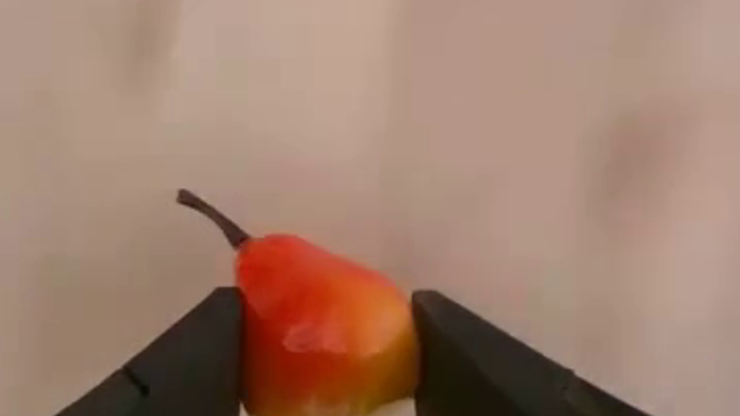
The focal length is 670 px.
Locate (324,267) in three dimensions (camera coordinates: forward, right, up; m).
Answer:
(0.102, -0.007, -0.009)

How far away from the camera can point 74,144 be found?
0.421 feet

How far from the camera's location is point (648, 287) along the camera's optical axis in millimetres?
147

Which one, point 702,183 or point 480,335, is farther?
point 702,183

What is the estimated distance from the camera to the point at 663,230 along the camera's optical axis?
0.15m

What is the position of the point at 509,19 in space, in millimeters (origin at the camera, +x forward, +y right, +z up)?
(143, 28, 39)

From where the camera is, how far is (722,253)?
0.492 ft

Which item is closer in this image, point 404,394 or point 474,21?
point 404,394

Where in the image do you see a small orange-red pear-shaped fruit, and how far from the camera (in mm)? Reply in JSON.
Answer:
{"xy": [322, 330], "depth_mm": 94}

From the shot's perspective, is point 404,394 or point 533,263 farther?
point 533,263

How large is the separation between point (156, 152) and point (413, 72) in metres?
0.06

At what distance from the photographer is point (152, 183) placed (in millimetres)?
131

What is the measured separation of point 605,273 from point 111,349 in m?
0.10

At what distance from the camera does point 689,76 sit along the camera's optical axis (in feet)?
0.49

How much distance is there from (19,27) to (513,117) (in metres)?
0.10

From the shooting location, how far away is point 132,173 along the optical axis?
13.0 centimetres

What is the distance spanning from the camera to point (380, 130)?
0.14 m
